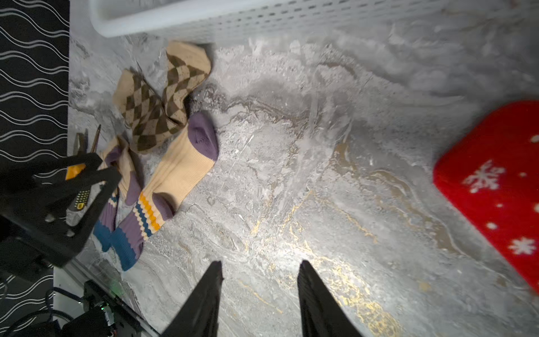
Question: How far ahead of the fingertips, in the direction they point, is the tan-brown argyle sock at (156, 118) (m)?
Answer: 0.216 m

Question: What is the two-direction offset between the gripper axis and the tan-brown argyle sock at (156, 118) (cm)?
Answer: left 16.1 cm; up 2.1 cm

